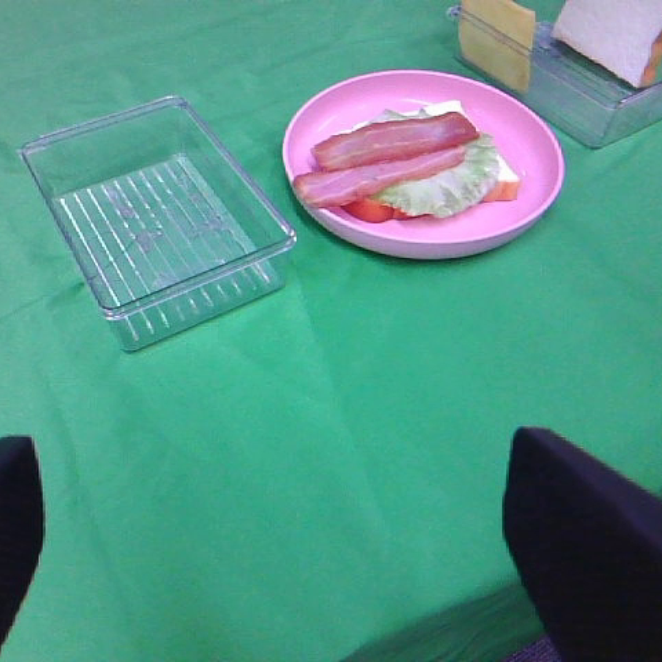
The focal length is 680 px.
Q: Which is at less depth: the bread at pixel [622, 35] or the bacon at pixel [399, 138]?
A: The bacon
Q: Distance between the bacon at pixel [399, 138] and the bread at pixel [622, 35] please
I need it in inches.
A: 10.0 in
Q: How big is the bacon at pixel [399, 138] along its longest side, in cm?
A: 12.8 cm
